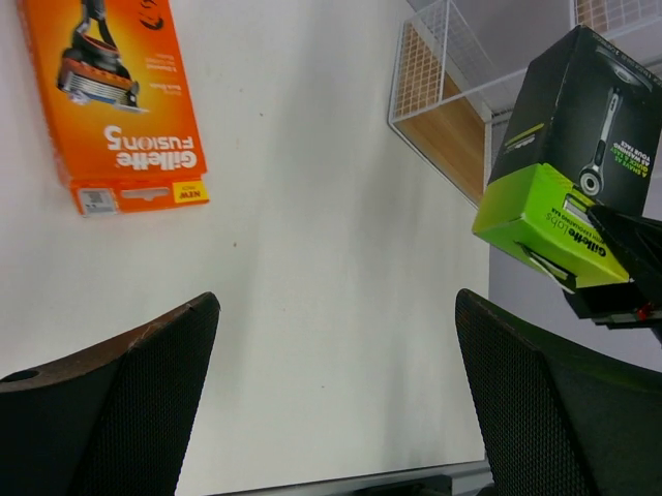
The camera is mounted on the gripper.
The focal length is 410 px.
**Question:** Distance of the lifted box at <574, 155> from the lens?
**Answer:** 28.5 centimetres

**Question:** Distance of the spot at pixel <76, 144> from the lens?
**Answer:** 25.8 centimetres

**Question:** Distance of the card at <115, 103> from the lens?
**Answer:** 28.0 centimetres

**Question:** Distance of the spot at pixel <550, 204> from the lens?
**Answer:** 27.4 centimetres

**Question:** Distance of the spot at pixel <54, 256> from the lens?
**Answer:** 26.3 centimetres

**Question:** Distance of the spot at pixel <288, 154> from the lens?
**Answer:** 42.5 centimetres

